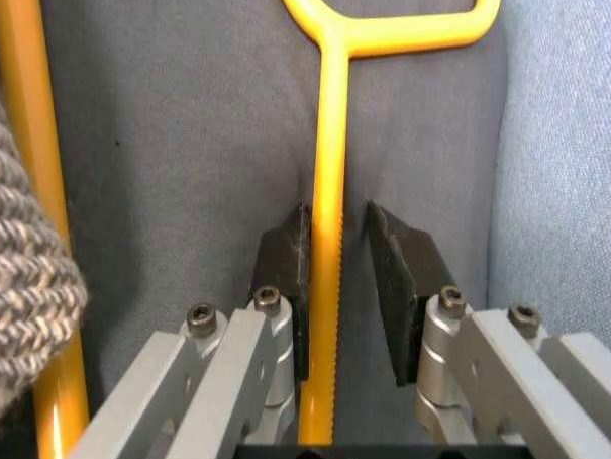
Input: What's the camera's distance to the point at 365,111? Roughly is fine.
Output: around 15 cm
Input: what depth is the point at 477,48 at
Roughly is fine.
Output: around 17 cm
Input: Can you tell how far the point at 129,274 is from the camera? Roughly is fine.
Output: around 12 cm
Input: Depth reading at the point at 272,310? Roughly is fine.
Output: around 9 cm
Input: Measured from the camera, is the point at 108,198 farther than the point at 302,124?
Output: no
Input: Please report the distance between the lens and the point at 367,43. Roughly is fine.
Output: around 15 cm
